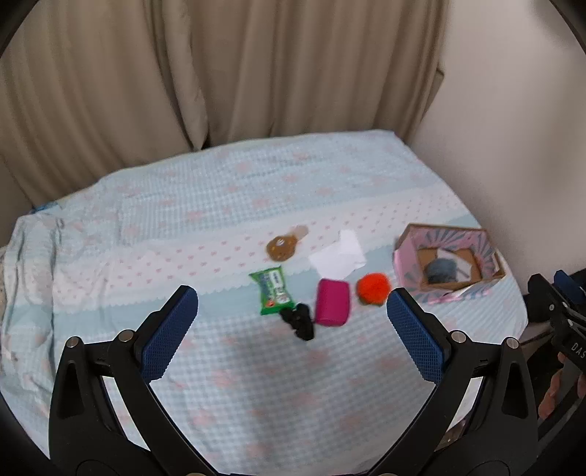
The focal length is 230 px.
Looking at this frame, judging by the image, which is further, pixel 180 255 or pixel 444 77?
pixel 444 77

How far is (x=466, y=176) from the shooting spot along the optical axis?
775mm

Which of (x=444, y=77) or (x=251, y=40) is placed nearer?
(x=251, y=40)

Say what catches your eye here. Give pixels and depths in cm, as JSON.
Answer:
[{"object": "white cloth", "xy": [339, 257], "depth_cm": 56.9}, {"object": "bed", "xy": [220, 204], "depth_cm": 64.3}, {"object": "pink cardboard box", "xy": [410, 256], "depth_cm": 48.6}, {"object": "magenta pouch", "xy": [332, 302], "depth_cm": 44.1}, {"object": "orange pompom", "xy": [374, 287], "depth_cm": 46.7}, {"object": "green packet", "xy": [273, 290], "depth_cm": 46.2}]

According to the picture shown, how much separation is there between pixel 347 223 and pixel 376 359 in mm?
381

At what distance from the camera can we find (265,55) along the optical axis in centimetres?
60.1

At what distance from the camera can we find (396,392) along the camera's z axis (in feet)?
1.152

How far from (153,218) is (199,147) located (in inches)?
14.03

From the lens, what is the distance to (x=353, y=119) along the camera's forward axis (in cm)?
93.6

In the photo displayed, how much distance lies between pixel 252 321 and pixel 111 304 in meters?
0.376

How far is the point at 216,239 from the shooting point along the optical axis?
22.54 inches

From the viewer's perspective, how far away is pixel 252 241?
1.903ft

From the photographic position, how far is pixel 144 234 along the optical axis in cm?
55.2

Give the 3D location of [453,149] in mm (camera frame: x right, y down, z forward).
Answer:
(732, -350, 803)

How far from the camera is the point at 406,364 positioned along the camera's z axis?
38.8 centimetres

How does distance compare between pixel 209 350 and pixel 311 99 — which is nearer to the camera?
pixel 209 350

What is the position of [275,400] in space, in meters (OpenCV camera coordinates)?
(-0.035, 0.341, 0.343)

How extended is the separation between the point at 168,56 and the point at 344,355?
3.126 feet
